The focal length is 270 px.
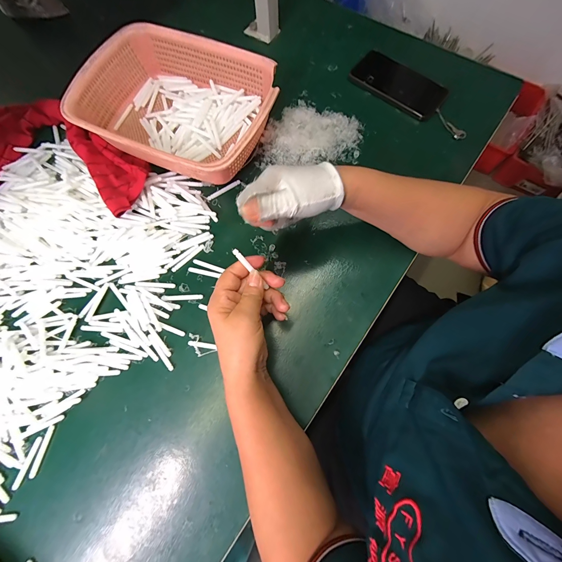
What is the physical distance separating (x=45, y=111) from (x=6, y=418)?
487 millimetres

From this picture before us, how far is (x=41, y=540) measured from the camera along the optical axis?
12.61 inches

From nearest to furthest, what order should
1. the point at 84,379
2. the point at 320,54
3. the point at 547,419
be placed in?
the point at 547,419, the point at 84,379, the point at 320,54

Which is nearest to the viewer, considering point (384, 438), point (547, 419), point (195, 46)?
point (547, 419)

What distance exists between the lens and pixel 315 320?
1.230 ft

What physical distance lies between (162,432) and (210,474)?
79 mm

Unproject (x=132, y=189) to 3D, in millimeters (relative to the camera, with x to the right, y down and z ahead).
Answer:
(-228, -139, 415)

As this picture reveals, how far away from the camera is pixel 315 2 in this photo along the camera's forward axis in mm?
528

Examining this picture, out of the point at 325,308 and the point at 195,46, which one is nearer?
the point at 325,308

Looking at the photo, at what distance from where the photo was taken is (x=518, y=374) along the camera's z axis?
0.168m

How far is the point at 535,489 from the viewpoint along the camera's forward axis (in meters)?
0.150

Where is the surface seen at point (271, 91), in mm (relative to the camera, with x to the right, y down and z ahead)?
(-14, -273, 390)

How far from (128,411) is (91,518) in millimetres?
121

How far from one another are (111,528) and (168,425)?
0.122 metres

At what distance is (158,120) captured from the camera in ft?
1.489

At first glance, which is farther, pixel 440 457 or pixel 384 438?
pixel 384 438

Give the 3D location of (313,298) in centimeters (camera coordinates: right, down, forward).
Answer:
(4.6, 2.4, 38.1)

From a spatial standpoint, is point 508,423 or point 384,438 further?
point 384,438

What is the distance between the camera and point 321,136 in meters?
0.434

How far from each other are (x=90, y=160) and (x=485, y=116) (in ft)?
2.109

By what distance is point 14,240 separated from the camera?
0.410 metres

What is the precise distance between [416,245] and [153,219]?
1.280ft

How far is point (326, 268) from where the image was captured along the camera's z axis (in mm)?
394
